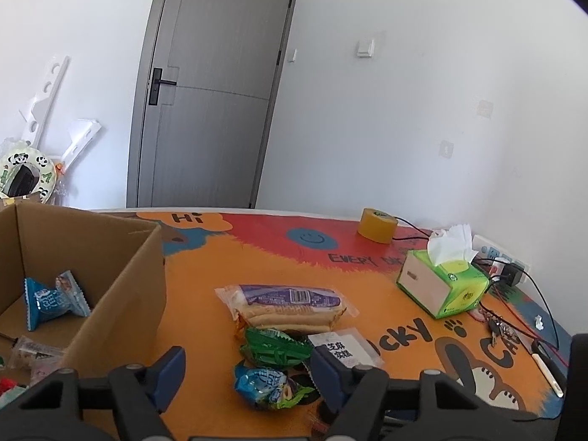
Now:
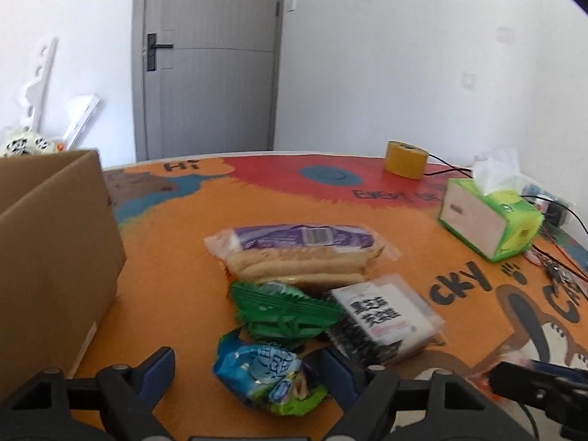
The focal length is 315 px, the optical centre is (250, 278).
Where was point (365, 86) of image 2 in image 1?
[351, 145]
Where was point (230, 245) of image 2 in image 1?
[238, 299]
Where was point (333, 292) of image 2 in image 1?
[309, 337]
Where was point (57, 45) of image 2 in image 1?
[68, 65]
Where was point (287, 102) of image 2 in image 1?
[276, 150]
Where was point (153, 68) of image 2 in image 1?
[155, 103]
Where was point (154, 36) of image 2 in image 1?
[160, 71]
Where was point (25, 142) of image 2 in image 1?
[26, 157]
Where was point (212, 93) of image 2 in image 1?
[206, 134]
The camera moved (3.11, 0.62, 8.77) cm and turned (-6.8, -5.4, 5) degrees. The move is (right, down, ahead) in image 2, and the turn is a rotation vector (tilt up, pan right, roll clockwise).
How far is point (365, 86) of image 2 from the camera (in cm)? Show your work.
Match in image 1: (351, 145)
Lens distortion: too large to triangulate
Depth by eye: about 100.8 cm
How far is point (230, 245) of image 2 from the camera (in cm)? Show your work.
Match in image 1: (238, 299)
Lens distortion: small
Corrected for the turn = (238, 299) rotated by (6.8, 5.4, -5) degrees = (268, 261)
Disparity in x = 268 - 230 = 38 px
Pixels from centre = 268 - 250 = 18 px
Depth = (focal length * move right - pixels from centre * move ahead) / disparity = (315 * 3.11 - 18 * 8.77) / 38 = (979.65 - 157.86) / 38 = 821.79 / 38 = 21.6 cm
